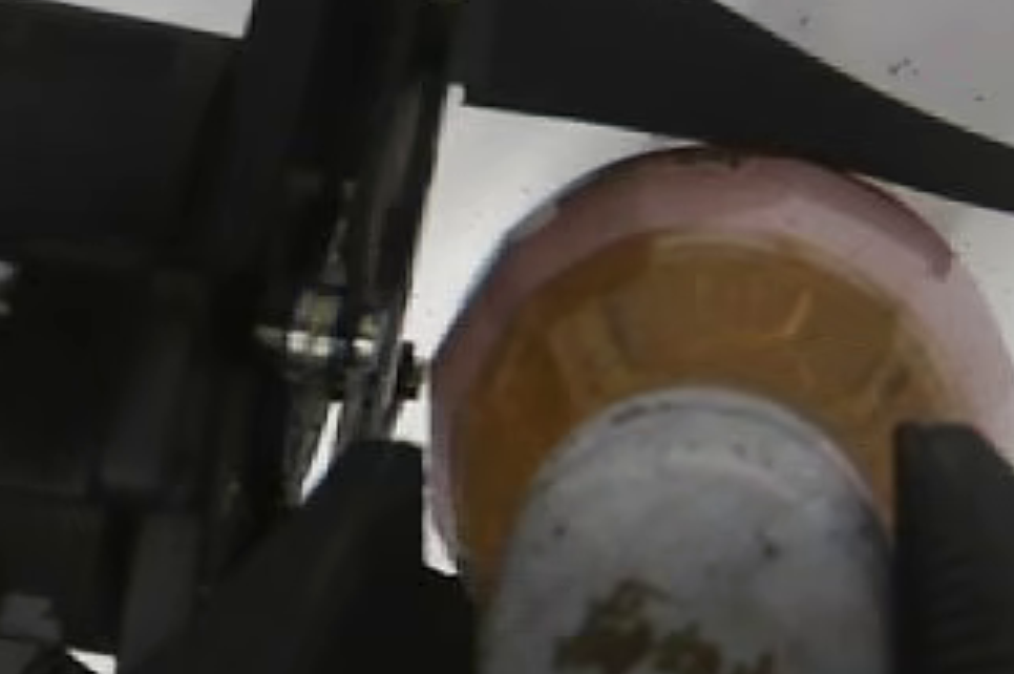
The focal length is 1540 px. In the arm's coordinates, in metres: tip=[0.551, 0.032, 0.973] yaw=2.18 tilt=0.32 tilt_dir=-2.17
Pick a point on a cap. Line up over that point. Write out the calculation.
Cap: at (678, 666)
Going straight down, the gripper lands at: (663, 551)
Error right in the picture ~ 0.002 m
Error up in the picture ~ -0.002 m
Picture right, in the arm's axes = (cos(yaw), sin(yaw)) = (cos(2.18), sin(2.18)) = (-0.572, 0.820)
Picture up, in the arm's axes = (-sin(yaw), cos(yaw)) = (-0.820, -0.572)
Move = error right * picture right + error up * picture up = 0.002 * (-0.572, 0.820) + (-0.002) * (-0.820, -0.572) = (0.000, 0.003) m
Goal = tip + move = (0.551, 0.032) + (0.000, 0.003) = (0.551, 0.035) m
Distance to move = sqrt(0.000**2 + 0.003**2) = 0.003 m
Lined up before the move (within 0.02 m)? 0.003 < 0.02, so yes
